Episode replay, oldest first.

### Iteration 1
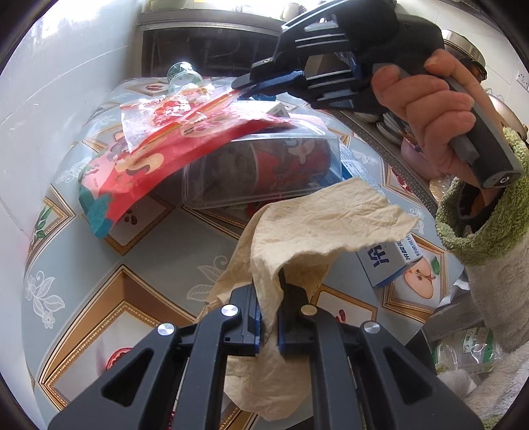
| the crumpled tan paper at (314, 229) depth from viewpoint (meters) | 0.103 |
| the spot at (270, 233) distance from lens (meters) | 0.108 |

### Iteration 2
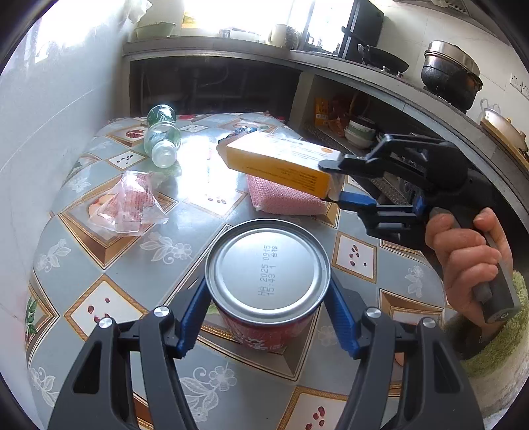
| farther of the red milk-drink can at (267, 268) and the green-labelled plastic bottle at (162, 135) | green-labelled plastic bottle |
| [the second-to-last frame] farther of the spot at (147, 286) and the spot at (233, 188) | spot at (233, 188) |

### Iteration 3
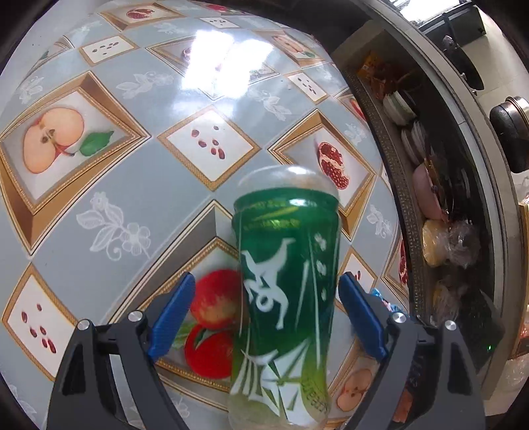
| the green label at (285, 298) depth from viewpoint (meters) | 0.090 |
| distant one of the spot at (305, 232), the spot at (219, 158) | spot at (219, 158) |
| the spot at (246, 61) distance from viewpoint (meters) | 0.211 |
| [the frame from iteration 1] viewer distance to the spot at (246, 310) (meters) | 0.081 |

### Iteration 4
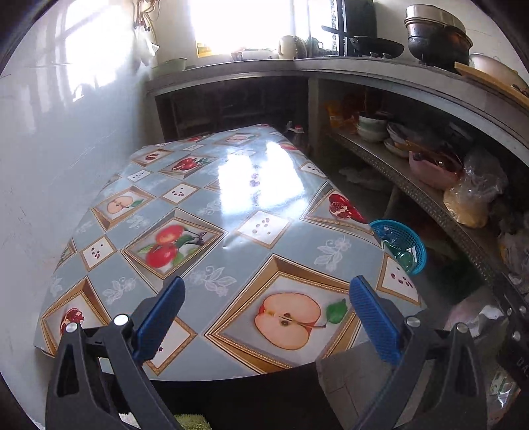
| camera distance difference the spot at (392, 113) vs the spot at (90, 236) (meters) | 0.714 |
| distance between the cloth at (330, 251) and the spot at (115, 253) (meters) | 0.331 |
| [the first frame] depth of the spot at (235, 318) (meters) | 0.074 |
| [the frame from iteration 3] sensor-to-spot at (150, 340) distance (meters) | 0.061 |
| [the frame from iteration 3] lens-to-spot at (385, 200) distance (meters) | 0.270 |
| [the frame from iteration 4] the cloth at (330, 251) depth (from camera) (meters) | 0.254 |
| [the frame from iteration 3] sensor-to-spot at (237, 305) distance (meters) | 0.140 |
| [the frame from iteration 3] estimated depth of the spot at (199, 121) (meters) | 0.159 |
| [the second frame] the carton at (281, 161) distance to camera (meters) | 0.194 |
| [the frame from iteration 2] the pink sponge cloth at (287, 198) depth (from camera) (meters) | 0.261 |
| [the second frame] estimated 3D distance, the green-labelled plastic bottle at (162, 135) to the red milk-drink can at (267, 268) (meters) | 0.296 |
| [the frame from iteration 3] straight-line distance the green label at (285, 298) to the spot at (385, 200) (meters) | 0.260 |
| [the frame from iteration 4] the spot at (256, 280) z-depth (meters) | 0.232 |
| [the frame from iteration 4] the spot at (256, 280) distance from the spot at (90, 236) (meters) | 0.338 |
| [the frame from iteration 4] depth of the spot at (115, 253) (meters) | 0.264 |
